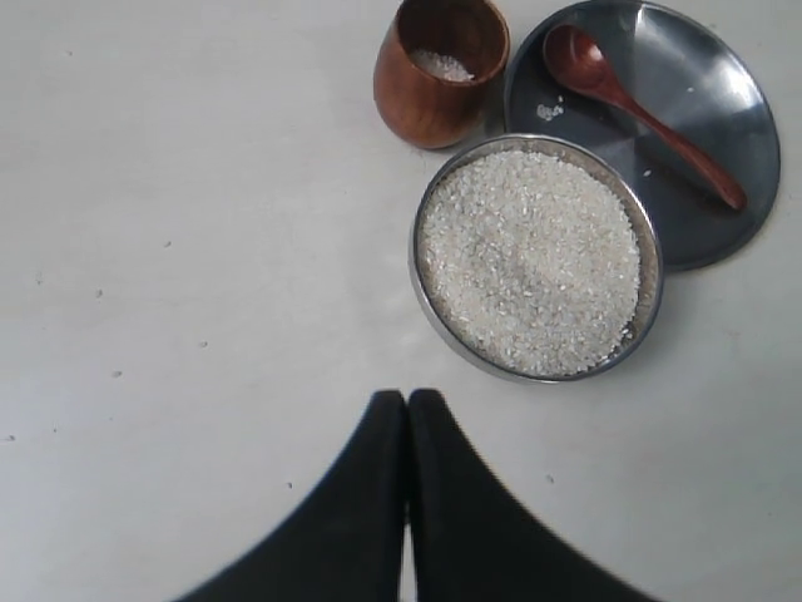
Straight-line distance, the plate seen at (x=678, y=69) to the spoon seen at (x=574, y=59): 8.5 cm.
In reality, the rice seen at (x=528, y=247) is 12.3 cm wide.
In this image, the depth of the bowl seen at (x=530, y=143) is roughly 35.1 cm.
